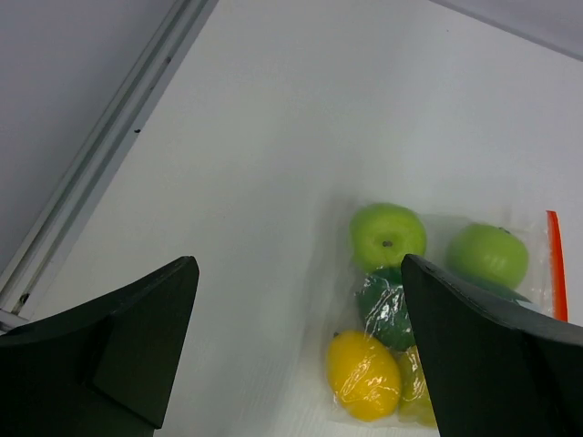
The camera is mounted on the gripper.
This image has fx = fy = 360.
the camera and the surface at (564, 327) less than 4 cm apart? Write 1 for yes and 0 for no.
0
